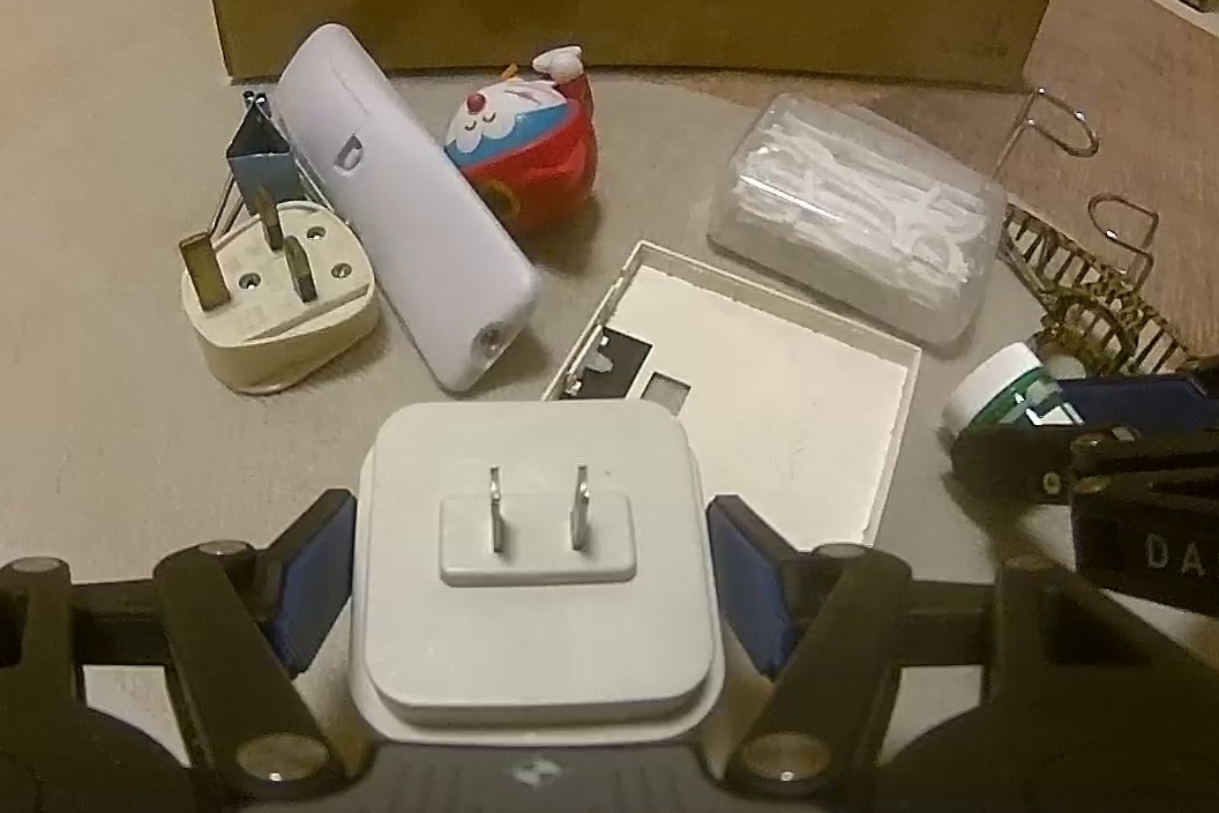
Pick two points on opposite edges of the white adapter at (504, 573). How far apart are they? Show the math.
True span ~ 5.4 cm
Edge pixels: (354, 576), (710, 570)
Span in the image = sqrt((710 - 354)**2 + (576 - 570)**2) = 356 px
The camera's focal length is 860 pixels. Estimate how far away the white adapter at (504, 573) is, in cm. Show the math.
Distance = focal length * true span / span in the image = 860 * 5.4 / 356 = 13.0 cm
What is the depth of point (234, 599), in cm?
8.5
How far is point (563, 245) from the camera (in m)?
0.259
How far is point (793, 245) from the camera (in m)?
0.243
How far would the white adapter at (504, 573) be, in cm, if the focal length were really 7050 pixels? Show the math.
Distance = focal length * true span / span in the image = 7050 * 5.4 / 356 = 106.9 cm
